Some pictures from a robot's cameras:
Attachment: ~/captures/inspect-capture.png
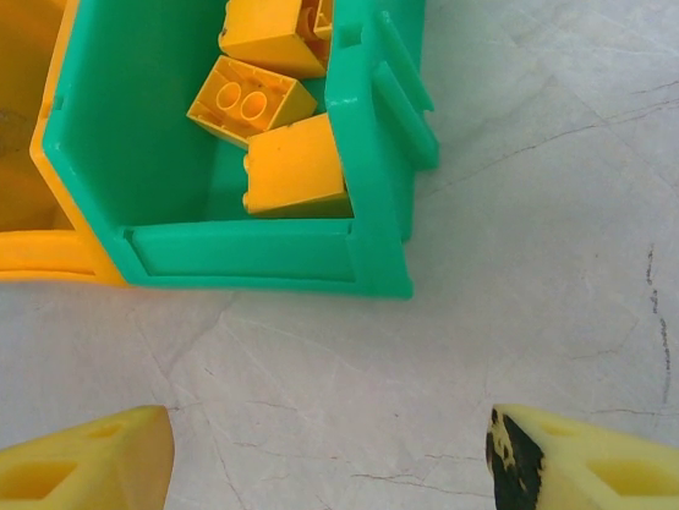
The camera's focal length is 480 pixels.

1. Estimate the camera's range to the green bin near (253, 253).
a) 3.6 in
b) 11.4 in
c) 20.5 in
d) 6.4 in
d)
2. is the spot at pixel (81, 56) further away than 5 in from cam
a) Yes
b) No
a)
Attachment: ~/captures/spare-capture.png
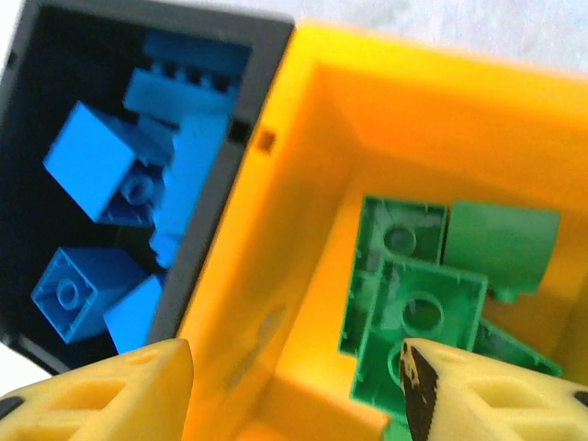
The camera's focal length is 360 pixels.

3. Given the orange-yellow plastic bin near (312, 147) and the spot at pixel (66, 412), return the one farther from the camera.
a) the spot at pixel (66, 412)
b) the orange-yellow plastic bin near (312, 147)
b)
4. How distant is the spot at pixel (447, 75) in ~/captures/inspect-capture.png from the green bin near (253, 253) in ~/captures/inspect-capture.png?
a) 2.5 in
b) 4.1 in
b)
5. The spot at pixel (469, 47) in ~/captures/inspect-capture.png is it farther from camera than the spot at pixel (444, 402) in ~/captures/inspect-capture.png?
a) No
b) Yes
b)
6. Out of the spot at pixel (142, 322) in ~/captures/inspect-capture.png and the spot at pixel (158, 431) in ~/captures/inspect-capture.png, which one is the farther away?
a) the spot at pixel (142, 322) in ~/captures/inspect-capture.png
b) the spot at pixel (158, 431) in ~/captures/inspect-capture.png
a)
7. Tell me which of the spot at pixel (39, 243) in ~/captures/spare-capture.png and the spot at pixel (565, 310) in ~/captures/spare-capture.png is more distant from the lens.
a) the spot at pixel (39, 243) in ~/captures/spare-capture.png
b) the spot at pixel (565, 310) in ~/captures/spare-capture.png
a)
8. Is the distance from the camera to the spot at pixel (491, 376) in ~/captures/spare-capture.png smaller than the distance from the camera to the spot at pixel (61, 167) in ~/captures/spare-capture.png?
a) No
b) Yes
b)
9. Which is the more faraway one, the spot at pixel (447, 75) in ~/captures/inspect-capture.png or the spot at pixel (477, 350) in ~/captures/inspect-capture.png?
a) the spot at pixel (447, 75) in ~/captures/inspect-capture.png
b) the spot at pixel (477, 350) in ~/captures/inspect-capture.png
a)
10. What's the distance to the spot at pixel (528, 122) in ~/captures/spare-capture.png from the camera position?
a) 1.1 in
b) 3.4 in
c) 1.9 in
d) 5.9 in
b)
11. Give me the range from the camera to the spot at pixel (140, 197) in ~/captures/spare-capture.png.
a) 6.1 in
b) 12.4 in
a)
